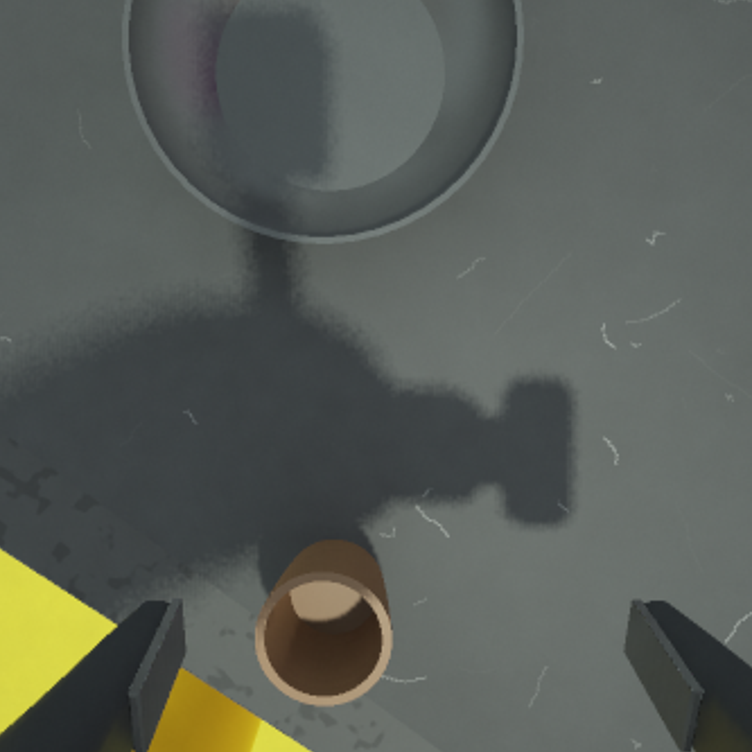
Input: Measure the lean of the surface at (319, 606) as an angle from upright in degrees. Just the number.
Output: 90
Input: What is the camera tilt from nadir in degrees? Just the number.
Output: 5
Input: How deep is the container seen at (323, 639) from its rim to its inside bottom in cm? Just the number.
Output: 3.0
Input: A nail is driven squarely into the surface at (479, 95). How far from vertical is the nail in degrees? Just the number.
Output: 46
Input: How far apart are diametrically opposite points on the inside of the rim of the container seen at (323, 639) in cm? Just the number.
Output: 3.2
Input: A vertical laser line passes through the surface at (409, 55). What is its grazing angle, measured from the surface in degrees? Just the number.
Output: 90
